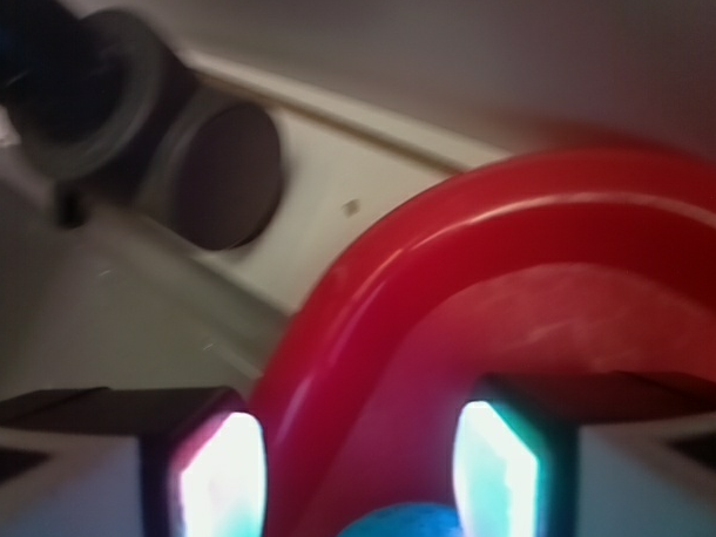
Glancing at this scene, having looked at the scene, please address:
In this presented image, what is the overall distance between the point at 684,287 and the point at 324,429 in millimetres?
73

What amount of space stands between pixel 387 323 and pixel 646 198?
4.9 centimetres

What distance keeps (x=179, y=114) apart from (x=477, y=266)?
6.2 cm

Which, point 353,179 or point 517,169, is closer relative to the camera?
point 517,169

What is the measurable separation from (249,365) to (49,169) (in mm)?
59

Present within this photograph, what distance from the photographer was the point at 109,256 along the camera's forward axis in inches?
4.28

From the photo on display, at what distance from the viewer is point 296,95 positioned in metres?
0.106

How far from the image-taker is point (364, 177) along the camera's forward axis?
9.8cm

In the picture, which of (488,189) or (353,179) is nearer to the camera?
(488,189)

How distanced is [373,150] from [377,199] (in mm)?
13

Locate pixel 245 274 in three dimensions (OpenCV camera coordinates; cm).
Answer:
(-2.9, 0.2, 10.0)

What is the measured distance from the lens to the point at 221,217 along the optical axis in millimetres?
81

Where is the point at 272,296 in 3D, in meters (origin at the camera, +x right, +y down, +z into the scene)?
(-0.021, 0.007, 0.097)

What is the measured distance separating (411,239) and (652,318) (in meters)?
0.049

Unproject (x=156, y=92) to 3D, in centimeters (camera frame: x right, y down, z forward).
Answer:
(-3.3, -3.0, 6.2)

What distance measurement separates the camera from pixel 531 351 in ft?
0.252

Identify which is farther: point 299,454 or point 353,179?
point 353,179

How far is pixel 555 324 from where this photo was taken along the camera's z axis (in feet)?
0.250

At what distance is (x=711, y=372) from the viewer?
0.226 ft

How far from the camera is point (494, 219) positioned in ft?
0.230

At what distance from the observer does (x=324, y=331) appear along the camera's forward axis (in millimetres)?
69
